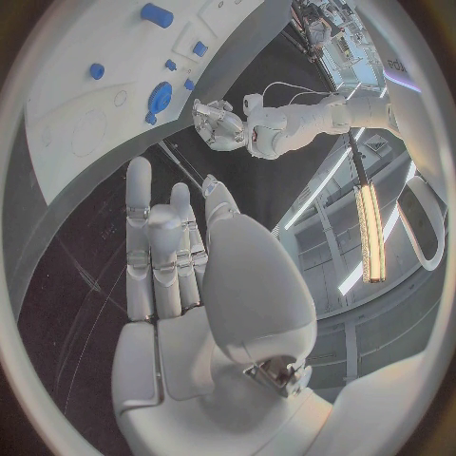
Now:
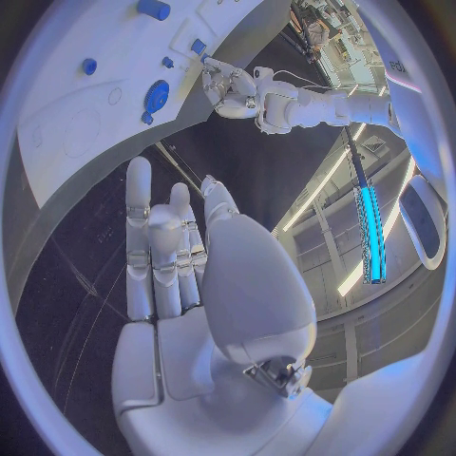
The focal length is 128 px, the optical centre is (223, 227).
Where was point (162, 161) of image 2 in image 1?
[165, 159]
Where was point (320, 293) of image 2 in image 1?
[321, 291]
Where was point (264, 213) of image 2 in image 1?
[265, 212]
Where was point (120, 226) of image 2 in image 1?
[123, 223]
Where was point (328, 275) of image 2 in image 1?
[329, 273]
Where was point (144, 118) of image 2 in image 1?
[148, 118]
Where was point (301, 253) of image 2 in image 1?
[303, 251]
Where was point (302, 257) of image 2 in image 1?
[303, 256]
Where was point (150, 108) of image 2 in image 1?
[154, 109]
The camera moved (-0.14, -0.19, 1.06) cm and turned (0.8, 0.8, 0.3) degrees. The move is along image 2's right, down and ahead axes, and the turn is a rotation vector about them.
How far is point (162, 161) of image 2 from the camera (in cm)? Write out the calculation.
Match in image 1: (165, 159)
Lens distortion: too large to triangulate
Depth by eye ≈ 77.7 cm
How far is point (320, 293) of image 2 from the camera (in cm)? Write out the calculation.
Match in image 1: (321, 291)
Lens distortion: too large to triangulate
Depth by eye ≈ 198.1 cm
